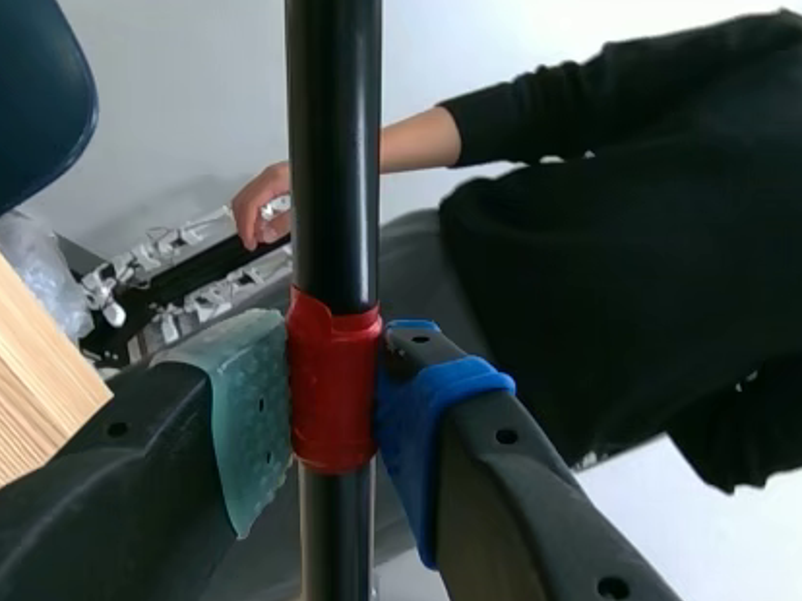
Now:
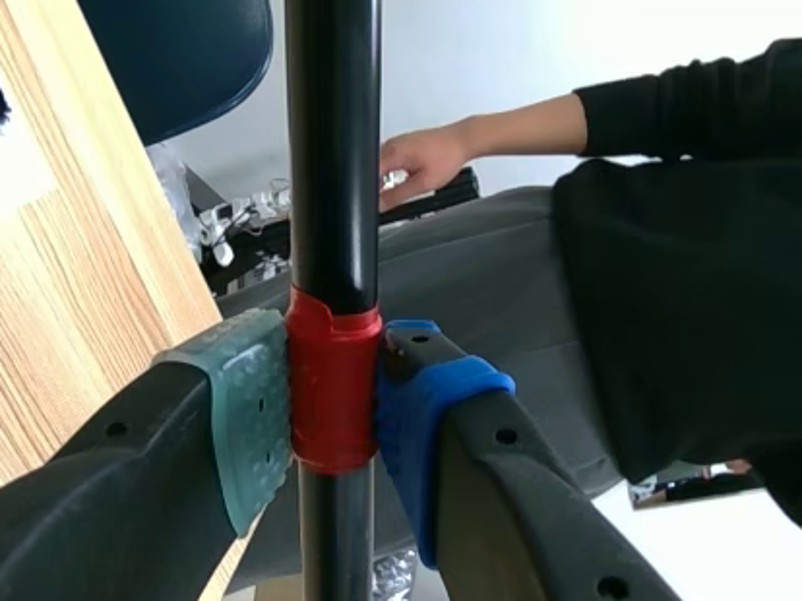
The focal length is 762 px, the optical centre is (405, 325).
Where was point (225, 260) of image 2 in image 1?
[118, 321]
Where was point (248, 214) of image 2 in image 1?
[132, 269]
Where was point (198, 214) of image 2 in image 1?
[80, 279]
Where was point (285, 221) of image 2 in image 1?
[172, 269]
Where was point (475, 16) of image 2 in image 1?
hidden
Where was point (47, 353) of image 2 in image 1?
out of view
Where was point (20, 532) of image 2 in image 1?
on the gripper
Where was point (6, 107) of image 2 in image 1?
out of view
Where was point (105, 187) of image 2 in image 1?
out of view
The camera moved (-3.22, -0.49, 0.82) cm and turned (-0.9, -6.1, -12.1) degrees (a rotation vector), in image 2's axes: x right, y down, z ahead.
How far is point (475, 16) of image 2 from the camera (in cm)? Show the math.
Match in image 1: hidden, so can't triangulate
Estimated depth ≈ 157.2 cm
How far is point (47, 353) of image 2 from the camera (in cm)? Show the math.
Match in image 1: out of view, so can't triangulate
Estimated depth ≈ 42.3 cm
